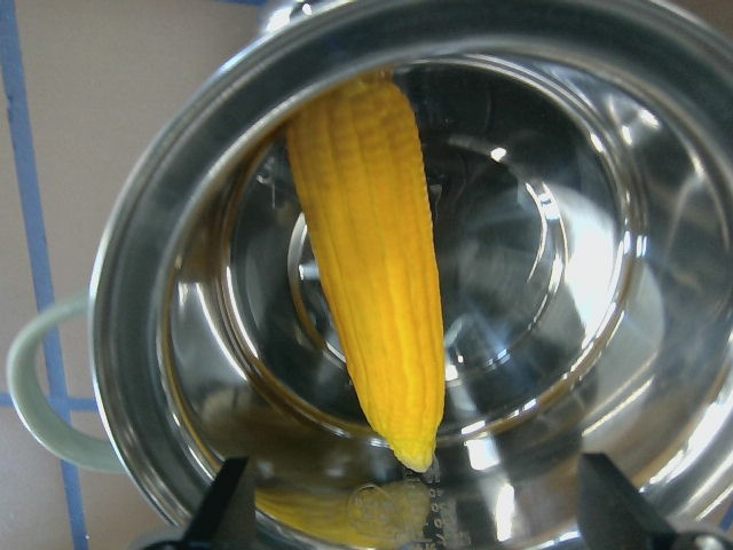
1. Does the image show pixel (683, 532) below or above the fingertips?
below
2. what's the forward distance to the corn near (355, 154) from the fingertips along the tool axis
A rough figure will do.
3 centimeters
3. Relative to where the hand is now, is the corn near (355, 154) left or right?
left
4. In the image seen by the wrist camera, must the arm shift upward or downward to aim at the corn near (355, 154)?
up
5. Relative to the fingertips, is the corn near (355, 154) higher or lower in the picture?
higher
